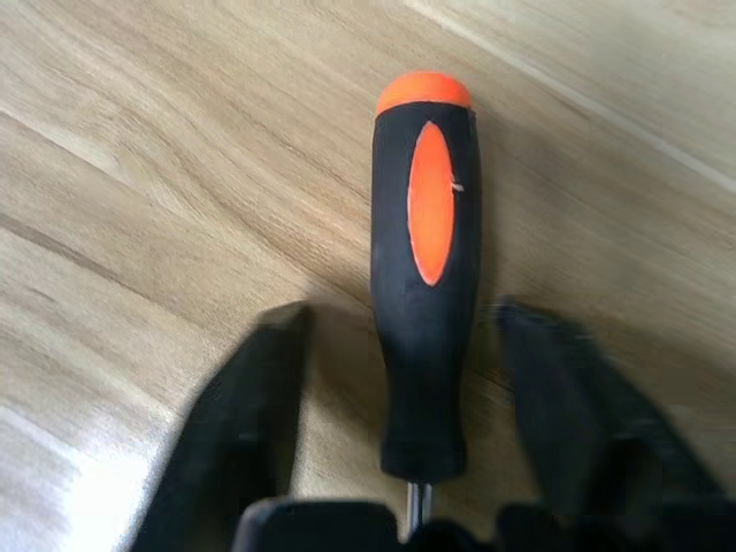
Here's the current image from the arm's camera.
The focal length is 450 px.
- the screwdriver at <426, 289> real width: 0.023m.
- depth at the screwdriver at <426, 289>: 0.091m.
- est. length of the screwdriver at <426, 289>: 0.086m.
